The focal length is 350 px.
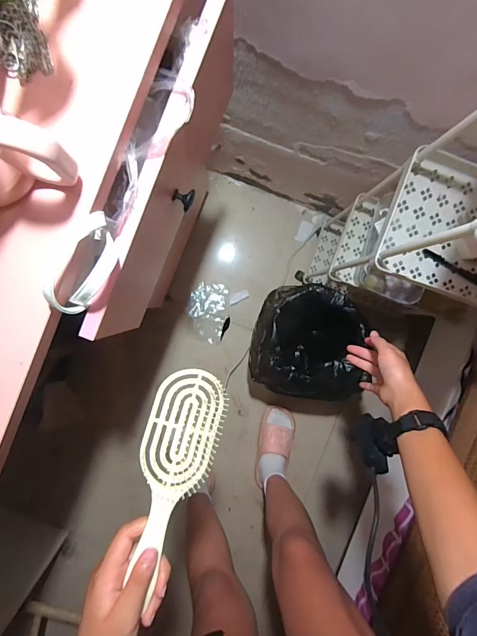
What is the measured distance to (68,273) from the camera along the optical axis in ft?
1.04

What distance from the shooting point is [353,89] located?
51.2 cm

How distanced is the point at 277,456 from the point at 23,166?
36.51 inches

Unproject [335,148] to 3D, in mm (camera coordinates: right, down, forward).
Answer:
(185, -330, 685)

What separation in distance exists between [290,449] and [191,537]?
0.37 meters

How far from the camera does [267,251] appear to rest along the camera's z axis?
3.420 ft

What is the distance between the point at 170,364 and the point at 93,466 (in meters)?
0.39

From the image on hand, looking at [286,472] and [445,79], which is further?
[286,472]

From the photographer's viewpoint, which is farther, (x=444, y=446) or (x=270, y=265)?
(x=270, y=265)

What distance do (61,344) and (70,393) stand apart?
16.3cm

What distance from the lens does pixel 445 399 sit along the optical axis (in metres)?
0.77

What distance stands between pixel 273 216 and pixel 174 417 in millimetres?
812

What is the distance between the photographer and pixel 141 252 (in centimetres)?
38.5

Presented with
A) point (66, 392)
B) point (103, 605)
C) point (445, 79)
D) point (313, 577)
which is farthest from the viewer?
point (66, 392)

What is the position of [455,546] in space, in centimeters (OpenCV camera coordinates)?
(18.7, 19.9, 31.6)

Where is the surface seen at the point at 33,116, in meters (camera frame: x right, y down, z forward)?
(-0.184, -0.179, 0.296)

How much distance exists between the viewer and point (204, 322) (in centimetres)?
103.4

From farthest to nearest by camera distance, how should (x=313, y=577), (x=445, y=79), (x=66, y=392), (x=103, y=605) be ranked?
(x=66, y=392) > (x=313, y=577) > (x=445, y=79) > (x=103, y=605)

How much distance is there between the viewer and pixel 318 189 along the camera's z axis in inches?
34.75

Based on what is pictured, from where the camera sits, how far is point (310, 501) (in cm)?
103.0

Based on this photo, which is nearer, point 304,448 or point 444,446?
point 444,446

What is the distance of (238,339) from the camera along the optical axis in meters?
1.04

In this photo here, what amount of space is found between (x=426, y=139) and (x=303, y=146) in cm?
23.9
